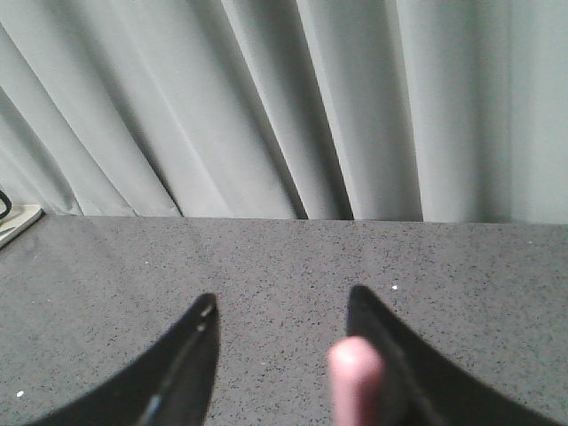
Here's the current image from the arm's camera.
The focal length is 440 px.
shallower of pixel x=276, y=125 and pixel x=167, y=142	pixel x=276, y=125
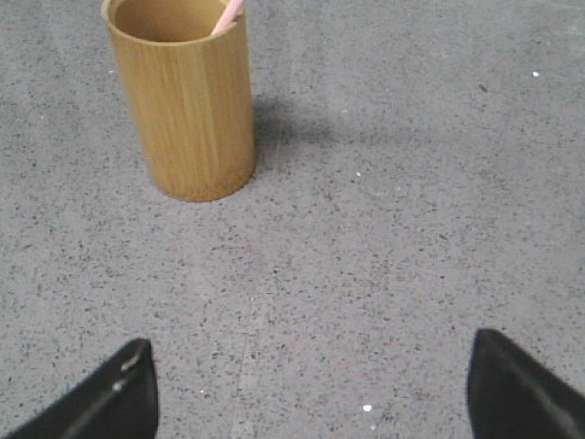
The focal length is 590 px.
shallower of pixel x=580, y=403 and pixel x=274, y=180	pixel x=580, y=403
